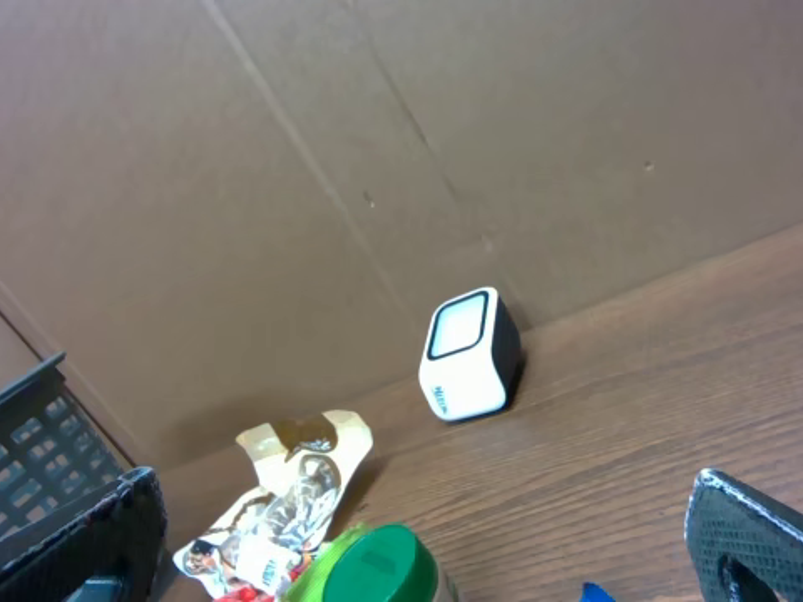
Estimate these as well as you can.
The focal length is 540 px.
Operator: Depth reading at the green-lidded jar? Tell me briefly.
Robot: Around 0.307 metres.
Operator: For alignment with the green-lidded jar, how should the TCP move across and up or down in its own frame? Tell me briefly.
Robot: Adjust 0.023 metres to the left and 0.198 metres down.
